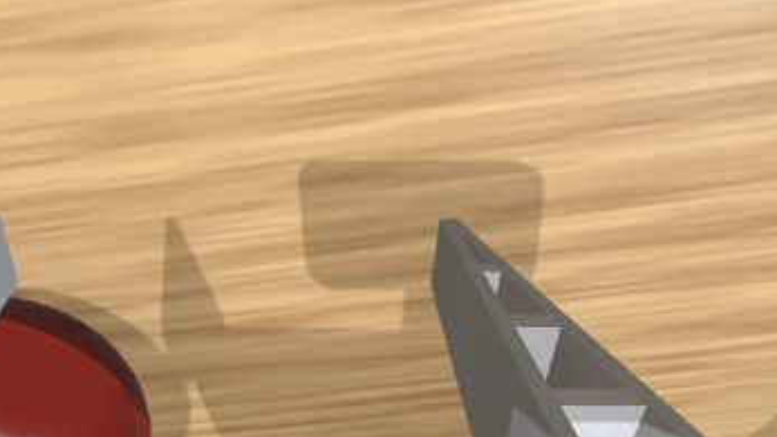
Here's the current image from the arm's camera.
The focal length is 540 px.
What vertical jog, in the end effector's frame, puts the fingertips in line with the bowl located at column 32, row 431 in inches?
down 5.5 in
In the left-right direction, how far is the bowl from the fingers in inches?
left 4.0 in
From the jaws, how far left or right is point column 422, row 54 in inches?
right 2.1 in
